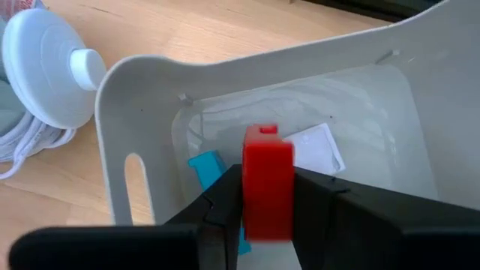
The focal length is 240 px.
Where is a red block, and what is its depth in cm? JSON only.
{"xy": [268, 169], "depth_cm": 8.1}
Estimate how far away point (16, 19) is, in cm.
12.1
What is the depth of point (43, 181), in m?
0.18
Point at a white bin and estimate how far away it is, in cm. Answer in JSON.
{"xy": [151, 90], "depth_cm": 13.0}
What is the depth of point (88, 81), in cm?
14.4
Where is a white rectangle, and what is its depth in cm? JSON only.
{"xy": [319, 148], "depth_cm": 16.1}
